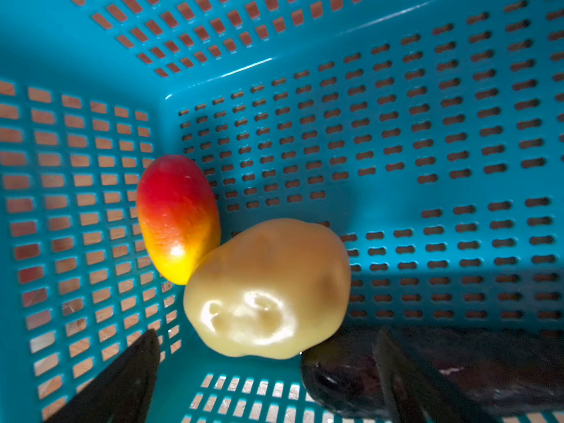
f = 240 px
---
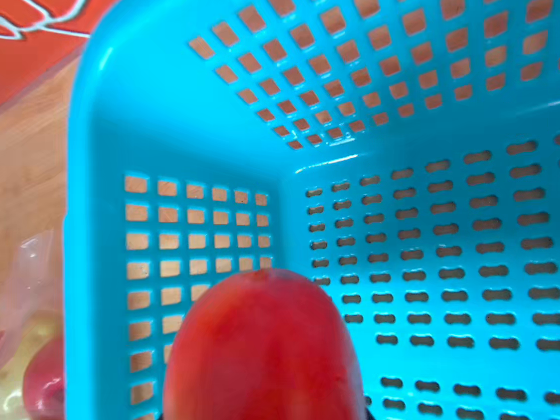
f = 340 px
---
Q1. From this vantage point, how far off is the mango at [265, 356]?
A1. Close to 0.063m.

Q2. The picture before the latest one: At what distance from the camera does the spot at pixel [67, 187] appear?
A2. It's about 0.123m away.

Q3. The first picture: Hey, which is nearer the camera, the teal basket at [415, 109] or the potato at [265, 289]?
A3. The potato, it seems.

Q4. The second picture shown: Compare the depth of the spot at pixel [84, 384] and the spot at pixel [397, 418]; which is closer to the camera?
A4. The spot at pixel [84, 384] is nearer the lens.

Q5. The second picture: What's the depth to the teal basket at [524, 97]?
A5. Somewhere near 0.136m.

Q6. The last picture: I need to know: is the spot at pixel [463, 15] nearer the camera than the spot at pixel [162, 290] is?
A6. yes

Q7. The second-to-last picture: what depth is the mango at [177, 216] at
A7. Around 0.133m.

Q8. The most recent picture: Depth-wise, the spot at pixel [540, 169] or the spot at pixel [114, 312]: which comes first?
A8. The nearer one is the spot at pixel [114, 312].

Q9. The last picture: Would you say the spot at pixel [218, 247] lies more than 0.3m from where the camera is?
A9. no

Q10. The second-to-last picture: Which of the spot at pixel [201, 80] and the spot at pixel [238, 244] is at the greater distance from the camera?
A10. Probably the spot at pixel [201, 80].

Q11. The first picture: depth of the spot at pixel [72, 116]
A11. Depth: 0.128m.

